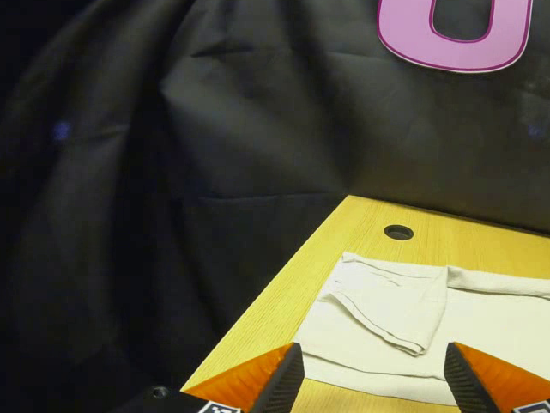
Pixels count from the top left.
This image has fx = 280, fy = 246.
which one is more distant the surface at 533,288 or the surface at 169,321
surface at 169,321
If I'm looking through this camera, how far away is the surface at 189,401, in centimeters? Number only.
7.4
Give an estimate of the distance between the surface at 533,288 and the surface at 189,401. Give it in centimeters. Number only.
40.9
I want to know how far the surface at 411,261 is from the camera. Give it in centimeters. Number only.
37.1
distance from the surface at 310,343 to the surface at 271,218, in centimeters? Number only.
41.2
